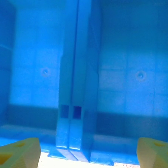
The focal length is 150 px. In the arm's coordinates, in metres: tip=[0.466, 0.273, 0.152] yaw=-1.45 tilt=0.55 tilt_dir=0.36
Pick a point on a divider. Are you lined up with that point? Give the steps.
Divider: pixel (76, 74)
Going straight down, the gripper lands at: (100, 119)
Gap right in the picture ≈ -0.013 m
Gap up in the picture ≈ 0.051 m
Picture right, in the arm's axes = (cos(yaw), sin(yaw)) = (cos(-1.45), sin(-1.45)) = (0.121, -0.993)
Picture up, in the arm's axes = (-sin(yaw), cos(yaw)) = (0.993, 0.121)
Move = gap right · picture right + gap up · picture up = -0.013 · (0.121, -0.993) + 0.051 · (0.993, 0.121) = (0.049, 0.019) m
Goal = tip + move = (0.466, 0.273) + (0.049, 0.019) = (0.515, 0.292) m
Distance to move = √(0.049² + 0.019²) = 0.053 m
Lined up (within 0.02 m)? 0.053 ≥ 0.02, so no
